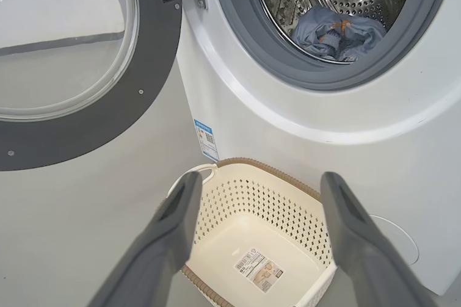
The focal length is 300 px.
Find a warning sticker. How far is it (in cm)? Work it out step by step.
Position in the image: (261, 270)
Endpoints: (244, 256), (274, 282)
Apparent span = √((274 − 244)² + (282 − 256)²) = 40 px
Actual span ≈ 6.8 cm
Depth = focal length × actual span / apparent span = 300 × 6.8 / 40 = 51.0 cm
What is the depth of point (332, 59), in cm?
49.4
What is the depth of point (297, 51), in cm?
48.7
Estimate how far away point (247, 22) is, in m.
0.461
